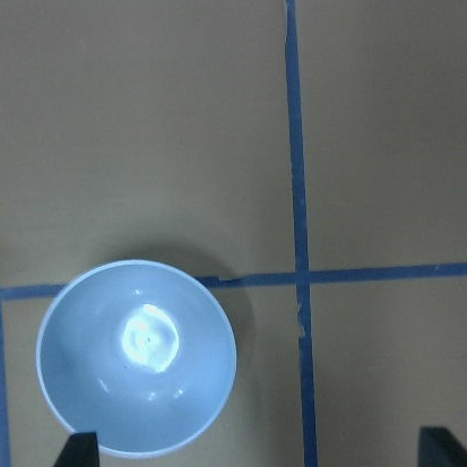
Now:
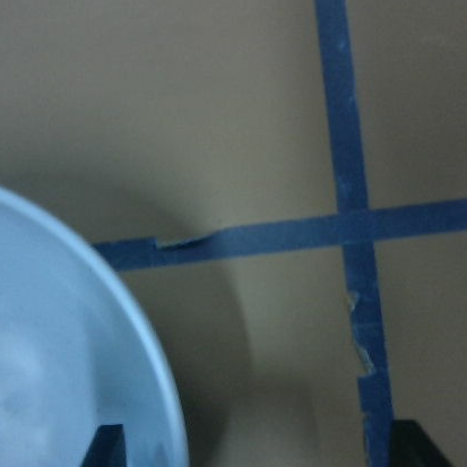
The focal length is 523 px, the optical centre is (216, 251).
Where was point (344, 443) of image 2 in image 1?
[291, 358]
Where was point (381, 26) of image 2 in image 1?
[322, 186]
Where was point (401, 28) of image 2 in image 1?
[331, 188]
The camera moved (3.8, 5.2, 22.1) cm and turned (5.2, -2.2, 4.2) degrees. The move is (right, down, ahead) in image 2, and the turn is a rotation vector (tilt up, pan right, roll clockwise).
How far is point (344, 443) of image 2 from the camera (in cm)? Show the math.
In image 1: (291, 358)
Lens distortion: small
Corrected for the turn = (291, 358) rotated by (-5.2, 2.2, -4.2) degrees = (323, 403)
Disparity in y = 403 - 443 = -40 px
Pixels from centre = 403 - 251 = 152 px
Depth = (focal length * move down - pixels from centre * move ahead) / disparity = (523 * 5.2 - 152 * 22.1) / (-40) = (2719.6 - 3359.2) / (-40) = -639.6 / (-40) = 16.0 cm
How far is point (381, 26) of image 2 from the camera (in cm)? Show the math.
In image 1: (322, 186)
Lens distortion: small
Corrected for the turn = (322, 186) rotated by (-5.2, 2.2, -4.2) degrees = (339, 225)
Disparity in y = 225 - 26 = 199 px
Pixels from centre = 225 - 251 = -26 px
Depth = (focal length * move down - pixels from centre * move ahead) / disparity = (523 * 5.2 - (-26) * 22.1) / 199 = (2719.6 - (-574.6)) / 199 = 3294.2 / 199 = 16.6 cm
